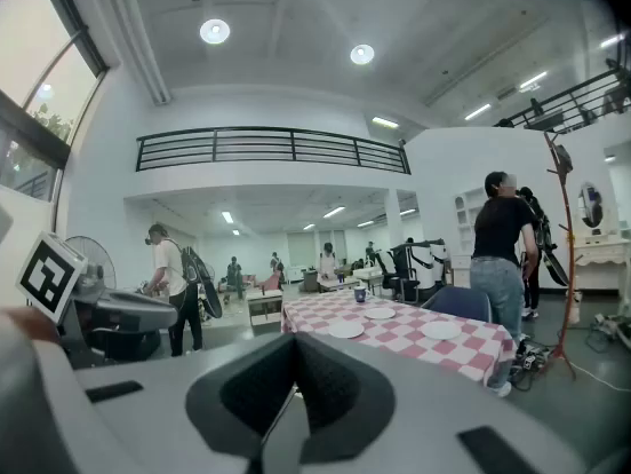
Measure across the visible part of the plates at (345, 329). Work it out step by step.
Physical size ≈ 15.2 cm
Edges: (328, 329), (364, 329)
Size in pixels = 364 - 328 = 36 px
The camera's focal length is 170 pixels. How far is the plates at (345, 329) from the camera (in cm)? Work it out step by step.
Depth = focal length · physical size / size in pixels = 170 · 15.2 / 36 = 71.8 cm
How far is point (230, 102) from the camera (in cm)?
295.1
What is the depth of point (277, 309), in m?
2.932
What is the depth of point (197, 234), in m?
5.911
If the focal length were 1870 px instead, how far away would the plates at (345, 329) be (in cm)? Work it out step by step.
Depth = focal length · physical size / size in pixels = 1870 · 15.2 / 36 = 789.6 cm
